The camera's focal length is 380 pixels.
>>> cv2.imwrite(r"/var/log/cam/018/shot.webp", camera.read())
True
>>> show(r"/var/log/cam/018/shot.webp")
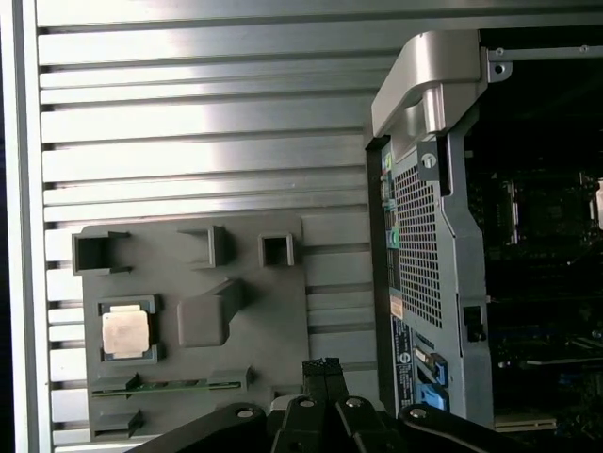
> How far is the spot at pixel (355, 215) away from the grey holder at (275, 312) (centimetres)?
roughly 13 centimetres
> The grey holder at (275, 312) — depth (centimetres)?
roughly 37 centimetres
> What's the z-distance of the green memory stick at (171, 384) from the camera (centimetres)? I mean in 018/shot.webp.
roughly 36 centimetres
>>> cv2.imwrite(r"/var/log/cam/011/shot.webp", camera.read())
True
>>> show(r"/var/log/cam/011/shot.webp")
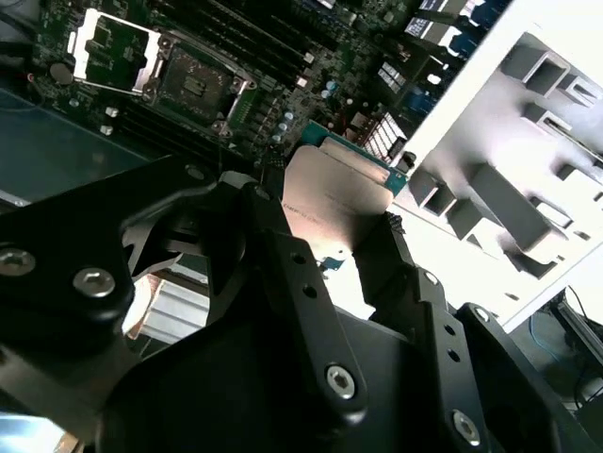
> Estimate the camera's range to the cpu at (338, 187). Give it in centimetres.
roughly 14 centimetres
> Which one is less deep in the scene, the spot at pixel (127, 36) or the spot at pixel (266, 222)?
the spot at pixel (266, 222)
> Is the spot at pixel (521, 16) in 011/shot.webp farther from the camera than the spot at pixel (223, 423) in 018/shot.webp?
yes
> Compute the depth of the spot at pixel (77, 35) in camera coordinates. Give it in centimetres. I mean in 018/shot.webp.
roughly 38 centimetres
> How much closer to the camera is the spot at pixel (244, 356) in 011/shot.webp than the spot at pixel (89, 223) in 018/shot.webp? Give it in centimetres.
31 centimetres
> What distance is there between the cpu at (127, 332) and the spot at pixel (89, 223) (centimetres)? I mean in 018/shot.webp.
roughly 12 centimetres
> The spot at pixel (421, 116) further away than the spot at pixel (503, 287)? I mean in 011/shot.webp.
no
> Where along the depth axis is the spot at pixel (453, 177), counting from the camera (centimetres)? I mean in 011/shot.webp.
roughly 42 centimetres
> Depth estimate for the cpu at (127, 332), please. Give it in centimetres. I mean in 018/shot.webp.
roughly 35 centimetres
